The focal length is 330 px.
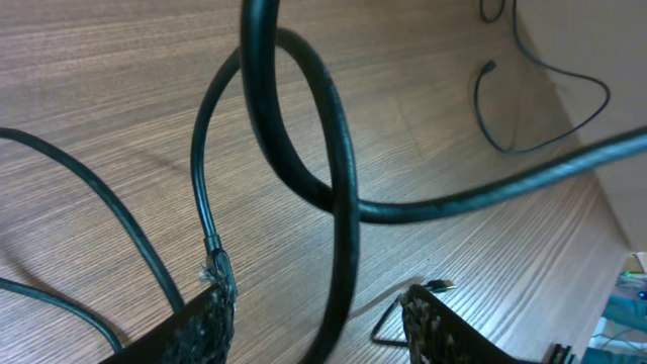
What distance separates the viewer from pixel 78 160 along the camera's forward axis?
24.6cm

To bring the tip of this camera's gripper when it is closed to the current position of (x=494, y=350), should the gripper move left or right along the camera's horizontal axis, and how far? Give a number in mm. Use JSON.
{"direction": "right", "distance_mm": 32}

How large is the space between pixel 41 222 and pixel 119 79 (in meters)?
0.127

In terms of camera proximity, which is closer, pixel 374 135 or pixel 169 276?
pixel 169 276

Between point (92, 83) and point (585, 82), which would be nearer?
point (92, 83)

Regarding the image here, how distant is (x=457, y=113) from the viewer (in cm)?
50.0

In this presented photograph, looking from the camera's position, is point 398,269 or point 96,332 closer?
point 96,332

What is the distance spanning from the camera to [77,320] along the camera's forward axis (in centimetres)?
22.5

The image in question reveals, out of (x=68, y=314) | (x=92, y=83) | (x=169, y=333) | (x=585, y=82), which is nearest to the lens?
(x=169, y=333)

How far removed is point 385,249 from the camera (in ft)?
1.223

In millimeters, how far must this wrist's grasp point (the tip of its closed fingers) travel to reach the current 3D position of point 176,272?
208

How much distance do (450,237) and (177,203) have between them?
1.093ft

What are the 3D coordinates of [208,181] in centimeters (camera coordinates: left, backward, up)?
(10.3, -29.2, 0.1)

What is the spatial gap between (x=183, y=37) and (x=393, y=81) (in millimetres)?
265

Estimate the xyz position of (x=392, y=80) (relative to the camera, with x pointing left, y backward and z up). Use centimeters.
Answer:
(-9.3, -44.3, 13.9)

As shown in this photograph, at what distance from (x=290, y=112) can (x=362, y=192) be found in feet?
0.391

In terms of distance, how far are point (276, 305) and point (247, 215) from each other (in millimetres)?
86

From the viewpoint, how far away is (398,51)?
18.28 inches

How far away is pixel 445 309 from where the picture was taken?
0.076 m

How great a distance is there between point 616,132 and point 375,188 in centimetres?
59.4

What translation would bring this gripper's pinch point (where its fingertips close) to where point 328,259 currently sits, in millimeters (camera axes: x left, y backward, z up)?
(-5, -238, -44)

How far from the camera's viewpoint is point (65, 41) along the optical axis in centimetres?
26.0

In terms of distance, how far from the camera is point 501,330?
1.444 feet

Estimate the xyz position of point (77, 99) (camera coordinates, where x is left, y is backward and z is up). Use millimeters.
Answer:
(194, -255, 66)

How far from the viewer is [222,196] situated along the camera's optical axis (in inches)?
11.61

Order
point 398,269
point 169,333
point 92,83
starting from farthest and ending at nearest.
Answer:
1. point 398,269
2. point 92,83
3. point 169,333

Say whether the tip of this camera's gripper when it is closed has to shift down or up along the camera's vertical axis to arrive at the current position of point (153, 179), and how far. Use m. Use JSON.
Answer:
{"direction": "up", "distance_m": 0.037}
